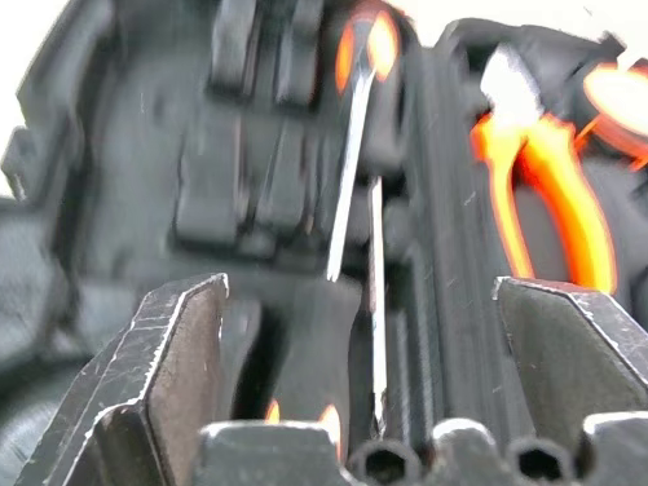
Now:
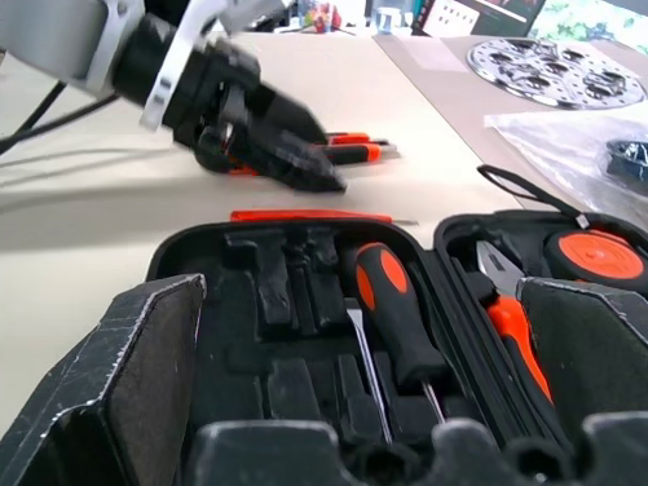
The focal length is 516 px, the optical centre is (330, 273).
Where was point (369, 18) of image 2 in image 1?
out of view
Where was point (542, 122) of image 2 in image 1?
out of view
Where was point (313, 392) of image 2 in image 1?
[240, 161]
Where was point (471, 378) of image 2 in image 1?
[425, 191]
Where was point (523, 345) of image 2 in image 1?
[498, 173]
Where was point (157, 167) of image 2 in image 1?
out of view
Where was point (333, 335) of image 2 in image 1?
[287, 113]
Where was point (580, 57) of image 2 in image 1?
out of view
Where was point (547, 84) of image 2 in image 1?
out of view
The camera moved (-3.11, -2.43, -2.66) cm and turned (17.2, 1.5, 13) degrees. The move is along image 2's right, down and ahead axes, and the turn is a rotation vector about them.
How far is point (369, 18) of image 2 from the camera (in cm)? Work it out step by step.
Match in image 1: out of view, so can't triangulate
Depth ≈ 118.0 cm
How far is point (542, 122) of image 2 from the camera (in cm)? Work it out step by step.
Match in image 1: out of view, so can't triangulate
Depth ≈ 49.3 cm
